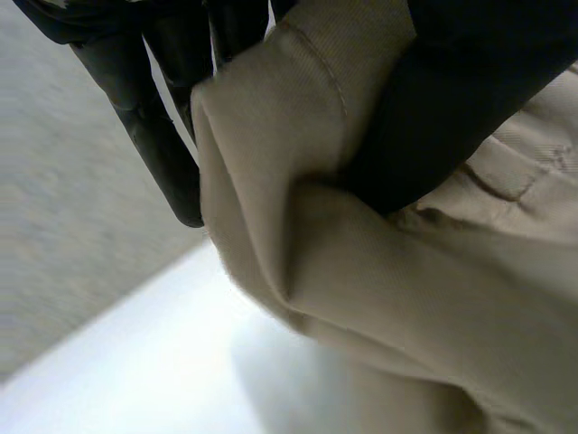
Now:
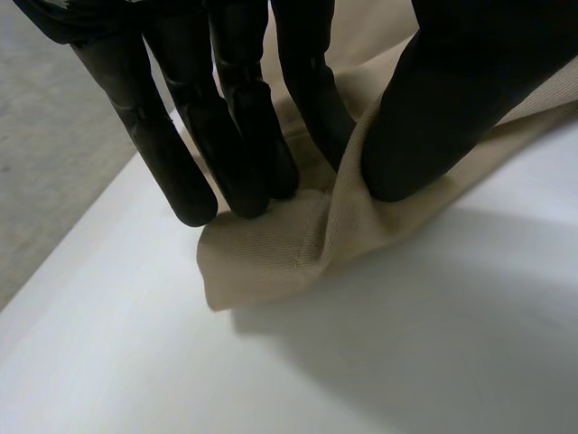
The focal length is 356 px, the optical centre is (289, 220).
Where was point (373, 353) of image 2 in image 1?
out of view
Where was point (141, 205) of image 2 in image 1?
[194, 298]
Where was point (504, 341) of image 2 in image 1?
out of view
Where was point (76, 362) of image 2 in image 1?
[103, 419]
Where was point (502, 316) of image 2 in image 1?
out of view
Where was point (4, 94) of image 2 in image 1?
[133, 186]
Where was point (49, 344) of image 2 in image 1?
[92, 391]
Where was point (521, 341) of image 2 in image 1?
out of view
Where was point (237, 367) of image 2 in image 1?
out of view
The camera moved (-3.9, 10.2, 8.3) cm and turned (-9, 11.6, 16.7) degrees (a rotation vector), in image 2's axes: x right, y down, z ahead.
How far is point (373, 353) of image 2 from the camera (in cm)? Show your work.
Same point in image 1: out of view, so can't triangulate
Depth ≈ 18.4 cm
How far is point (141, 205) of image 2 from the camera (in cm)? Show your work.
Same point in image 1: (194, 298)
Lens distortion: small
Corrected for the turn = (194, 298) rotated by (9, -11.6, -16.7) degrees = (137, 280)
Shift in y = 280 - 205 = 75 px
Pixels from centre = 280 - 220 = 60 px
Depth = (focal length × move down - pixels from centre × move ahead) / shift = (356 × 10.2 - 60 × 8.3) / 75 = (3631.2 - 498) / 75 = 3133.2 / 75 = 41.8 cm
